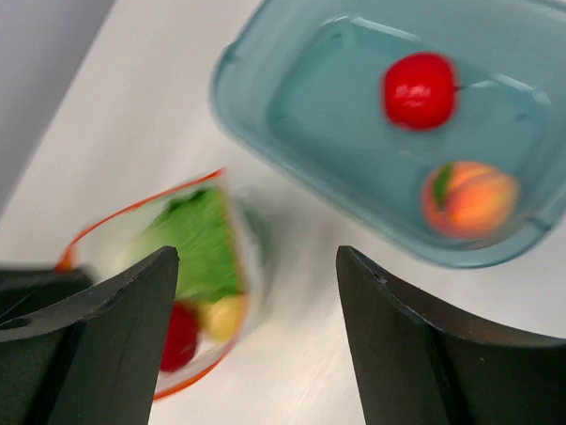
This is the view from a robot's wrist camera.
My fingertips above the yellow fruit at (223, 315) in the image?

Yes.

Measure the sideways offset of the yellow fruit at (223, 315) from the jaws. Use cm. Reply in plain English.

The lateral offset of the yellow fruit at (223, 315) from the gripper fingertips is 3.4 centimetres to the left.

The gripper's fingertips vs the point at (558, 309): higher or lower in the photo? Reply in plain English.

In the photo, the gripper's fingertips appear higher than the point at (558, 309).

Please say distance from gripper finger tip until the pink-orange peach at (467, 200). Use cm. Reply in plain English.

The straight-line distance between the gripper tips and the pink-orange peach at (467, 200) is 24.5 centimetres.

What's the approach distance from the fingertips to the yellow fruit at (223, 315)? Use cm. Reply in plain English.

The approach-axis offset between the TCP and the yellow fruit at (223, 315) is 5.7 centimetres.

